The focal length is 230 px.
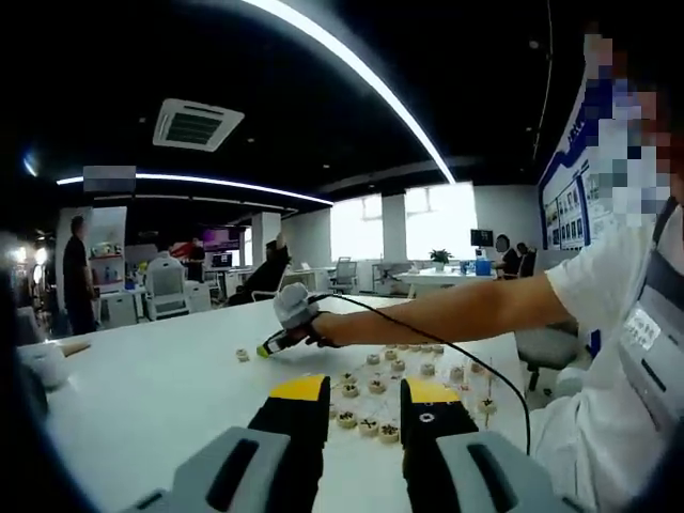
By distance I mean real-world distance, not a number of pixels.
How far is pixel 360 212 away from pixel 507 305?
5805 mm

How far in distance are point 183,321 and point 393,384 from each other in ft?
2.840

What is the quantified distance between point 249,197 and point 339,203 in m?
2.501

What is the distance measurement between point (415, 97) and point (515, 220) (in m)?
3.298

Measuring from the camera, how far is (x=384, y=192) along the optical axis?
17.545 ft

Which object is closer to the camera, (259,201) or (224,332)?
(224,332)

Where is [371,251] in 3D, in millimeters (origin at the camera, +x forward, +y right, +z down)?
(5673, 337, -618)

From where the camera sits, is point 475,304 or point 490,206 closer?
point 475,304

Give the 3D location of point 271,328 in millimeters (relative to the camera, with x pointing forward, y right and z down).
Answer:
(682, -278, 169)

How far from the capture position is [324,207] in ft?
20.420

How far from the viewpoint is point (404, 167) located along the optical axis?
167.22 inches

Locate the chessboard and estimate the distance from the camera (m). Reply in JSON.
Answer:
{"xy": [468, 394], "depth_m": 0.286}

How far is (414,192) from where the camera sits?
4950 mm

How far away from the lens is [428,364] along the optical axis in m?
0.389

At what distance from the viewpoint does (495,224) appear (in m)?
4.037

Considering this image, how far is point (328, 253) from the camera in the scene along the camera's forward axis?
6.171 meters

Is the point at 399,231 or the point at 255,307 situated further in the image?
the point at 399,231

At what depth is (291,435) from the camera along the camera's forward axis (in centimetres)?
6.1
